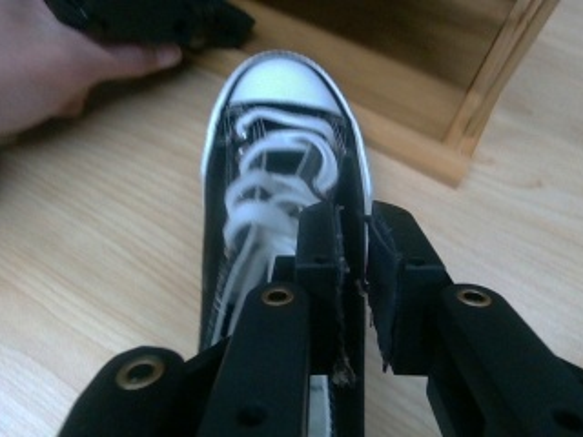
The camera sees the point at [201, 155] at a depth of 250 millimetres.
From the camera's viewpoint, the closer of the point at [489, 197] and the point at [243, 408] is the point at [243, 408].
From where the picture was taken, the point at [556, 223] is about 232 millimetres away.
